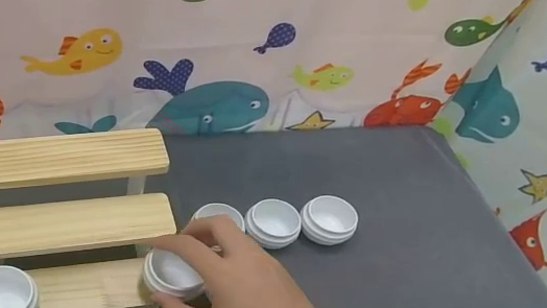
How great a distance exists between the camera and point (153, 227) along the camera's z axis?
45.8 centimetres

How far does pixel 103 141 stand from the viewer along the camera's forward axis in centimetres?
46.3

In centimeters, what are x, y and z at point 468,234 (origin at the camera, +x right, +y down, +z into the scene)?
(22.9, 11.2, 70.4)

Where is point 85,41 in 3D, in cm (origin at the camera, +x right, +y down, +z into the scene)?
(-20.3, -14.0, 54.1)

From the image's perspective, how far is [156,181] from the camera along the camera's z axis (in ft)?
2.101

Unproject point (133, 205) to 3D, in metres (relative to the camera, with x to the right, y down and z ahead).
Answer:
(-0.131, 0.054, 0.475)

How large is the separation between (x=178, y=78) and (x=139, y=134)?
6.52 inches

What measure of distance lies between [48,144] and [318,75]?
37.6 cm

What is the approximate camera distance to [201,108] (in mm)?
687

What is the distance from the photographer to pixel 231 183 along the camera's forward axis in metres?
0.666

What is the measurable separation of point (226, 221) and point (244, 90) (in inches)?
11.80

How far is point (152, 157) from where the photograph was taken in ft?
1.539

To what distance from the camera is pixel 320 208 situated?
611 mm

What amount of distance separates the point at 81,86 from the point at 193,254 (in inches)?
12.29

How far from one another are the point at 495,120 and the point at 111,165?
1.975ft

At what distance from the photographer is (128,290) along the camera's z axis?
460mm

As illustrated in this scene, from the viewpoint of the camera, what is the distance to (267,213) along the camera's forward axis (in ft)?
1.943
